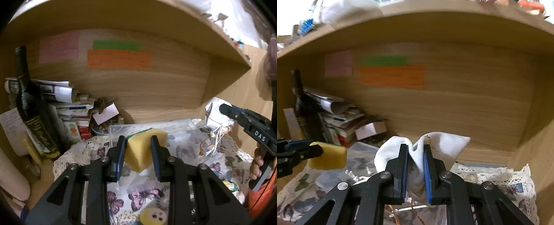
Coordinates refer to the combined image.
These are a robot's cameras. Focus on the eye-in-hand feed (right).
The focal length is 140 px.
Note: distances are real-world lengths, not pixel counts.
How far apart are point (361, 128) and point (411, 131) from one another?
0.151 meters

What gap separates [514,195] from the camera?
213 millimetres

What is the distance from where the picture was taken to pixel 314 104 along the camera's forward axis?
312mm

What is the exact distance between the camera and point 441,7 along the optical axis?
10.1 cm

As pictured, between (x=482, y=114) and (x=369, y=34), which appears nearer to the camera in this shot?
(x=369, y=34)

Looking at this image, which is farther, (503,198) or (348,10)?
(348,10)

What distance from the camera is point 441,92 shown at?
34.9 centimetres

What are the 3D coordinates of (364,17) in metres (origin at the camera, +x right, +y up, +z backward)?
(-0.059, 0.111, -0.122)

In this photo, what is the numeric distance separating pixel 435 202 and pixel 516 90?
35.3cm

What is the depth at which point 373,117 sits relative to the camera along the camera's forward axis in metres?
0.400

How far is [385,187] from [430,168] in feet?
0.105

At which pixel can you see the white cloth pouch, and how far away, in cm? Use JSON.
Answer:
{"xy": [421, 154], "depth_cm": 10.7}

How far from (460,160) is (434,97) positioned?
218 millimetres

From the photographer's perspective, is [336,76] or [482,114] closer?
[482,114]

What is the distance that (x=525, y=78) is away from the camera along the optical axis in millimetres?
261

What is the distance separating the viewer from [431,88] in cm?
35.2

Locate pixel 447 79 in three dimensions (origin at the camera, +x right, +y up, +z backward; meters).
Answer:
(0.080, 0.083, -0.332)

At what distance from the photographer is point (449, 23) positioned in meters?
0.148
